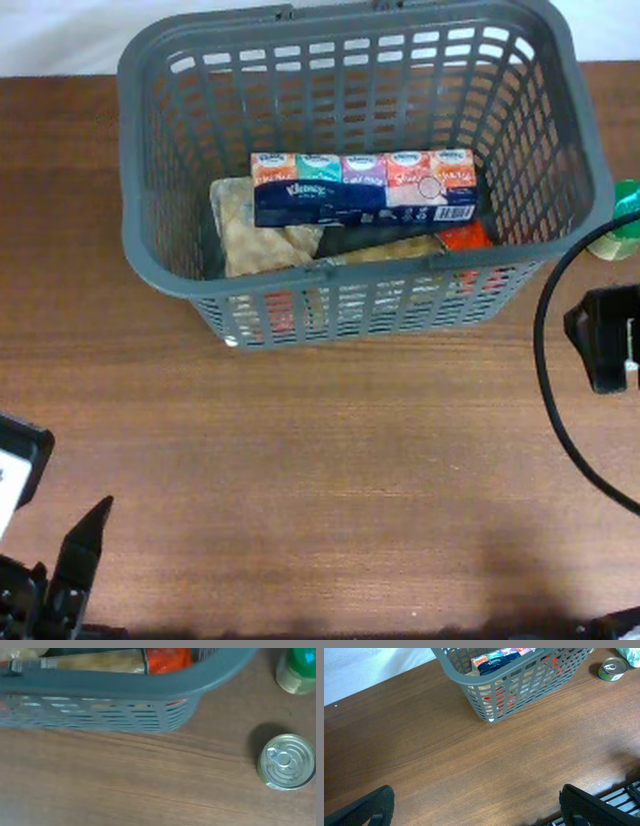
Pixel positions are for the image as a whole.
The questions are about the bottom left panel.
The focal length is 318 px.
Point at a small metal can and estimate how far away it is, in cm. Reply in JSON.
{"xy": [288, 761], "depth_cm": 43.0}
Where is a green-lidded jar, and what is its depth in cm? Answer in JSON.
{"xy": [309, 655], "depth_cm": 39.1}
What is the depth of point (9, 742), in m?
0.498
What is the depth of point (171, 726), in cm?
43.3
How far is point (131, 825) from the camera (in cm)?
46.7
